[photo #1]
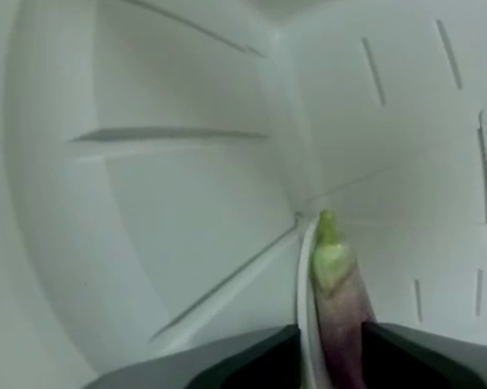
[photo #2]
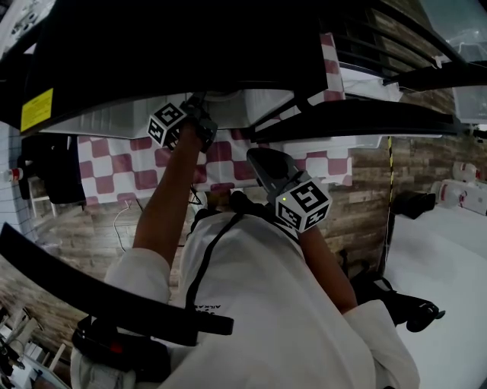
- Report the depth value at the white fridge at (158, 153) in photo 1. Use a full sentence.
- From where the picture was taken, the white fridge at (158, 153) in photo 1 is about 0.088 meters away.
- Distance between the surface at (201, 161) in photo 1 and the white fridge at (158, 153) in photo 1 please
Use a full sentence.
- The distance of the surface at (201, 161) in photo 1 from the white fridge at (158, 153) in photo 1 is about 0.021 meters.
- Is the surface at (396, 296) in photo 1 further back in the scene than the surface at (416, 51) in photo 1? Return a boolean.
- true
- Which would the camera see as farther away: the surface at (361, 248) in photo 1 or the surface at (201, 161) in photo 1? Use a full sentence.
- From the camera's viewpoint, the farther of the surface at (361, 248) in photo 1 and the surface at (201, 161) in photo 1 is the surface at (361, 248) in photo 1.
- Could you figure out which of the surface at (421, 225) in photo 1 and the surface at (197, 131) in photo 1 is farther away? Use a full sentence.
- Of the surface at (421, 225) in photo 1 and the surface at (197, 131) in photo 1, the one with the larger depth is the surface at (421, 225) in photo 1.
